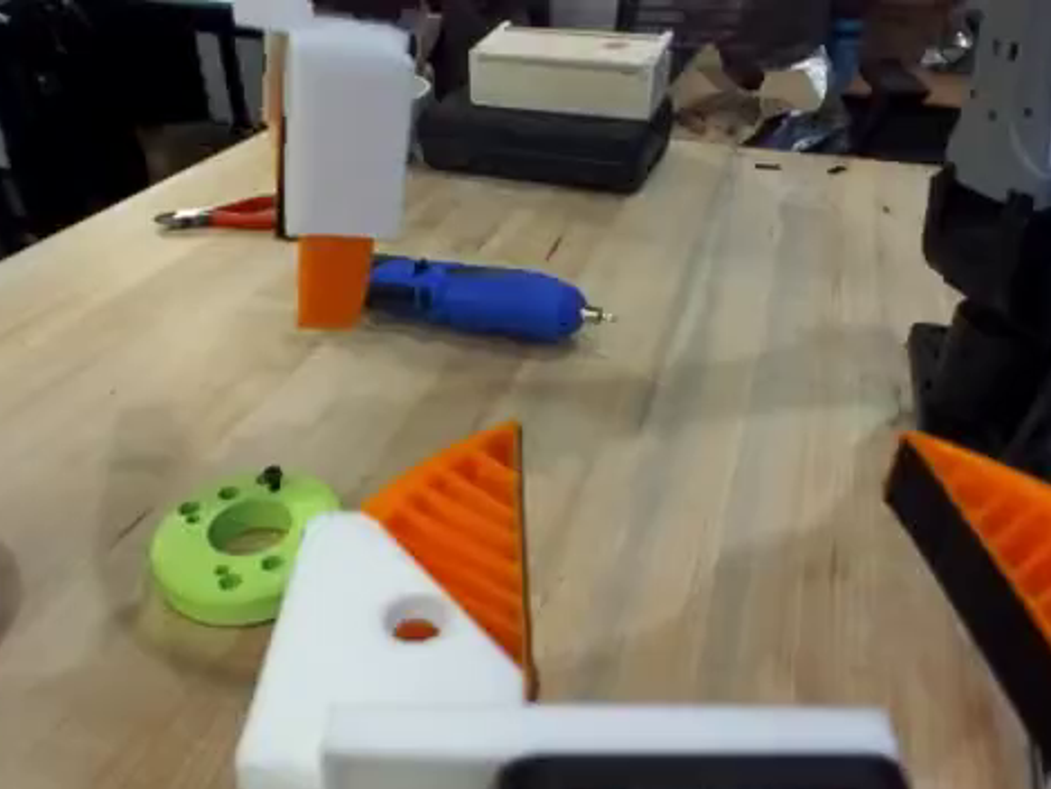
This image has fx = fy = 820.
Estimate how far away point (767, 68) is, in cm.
160.3
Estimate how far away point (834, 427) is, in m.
0.485
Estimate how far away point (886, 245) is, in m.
0.697
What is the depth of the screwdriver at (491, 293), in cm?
54.7
